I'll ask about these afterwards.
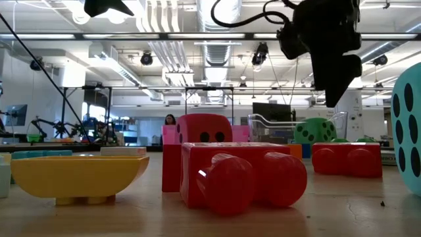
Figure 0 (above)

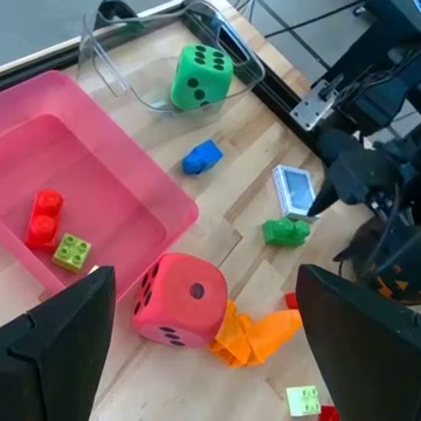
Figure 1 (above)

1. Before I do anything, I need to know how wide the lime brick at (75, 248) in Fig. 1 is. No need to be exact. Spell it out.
Thirty millimetres
